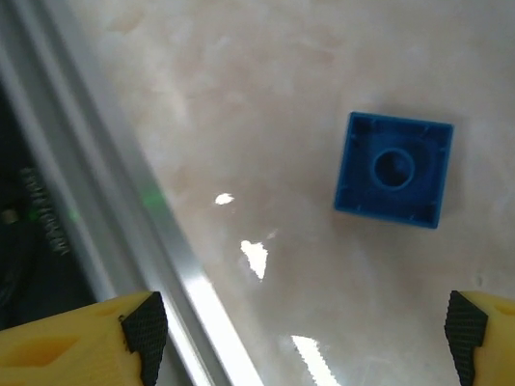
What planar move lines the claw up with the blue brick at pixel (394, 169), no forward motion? right: 2.8 centimeters; up: 2.0 centimeters
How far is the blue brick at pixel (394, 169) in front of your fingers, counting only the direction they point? 3.9 centimeters
